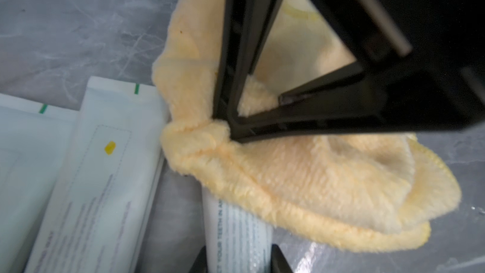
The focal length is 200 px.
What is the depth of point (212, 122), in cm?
8.0
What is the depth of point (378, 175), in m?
0.078
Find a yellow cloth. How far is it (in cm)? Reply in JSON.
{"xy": [356, 192], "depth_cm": 7.3}
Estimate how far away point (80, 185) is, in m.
0.090
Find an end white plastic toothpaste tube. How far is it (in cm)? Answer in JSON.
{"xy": [238, 236], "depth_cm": 7.9}
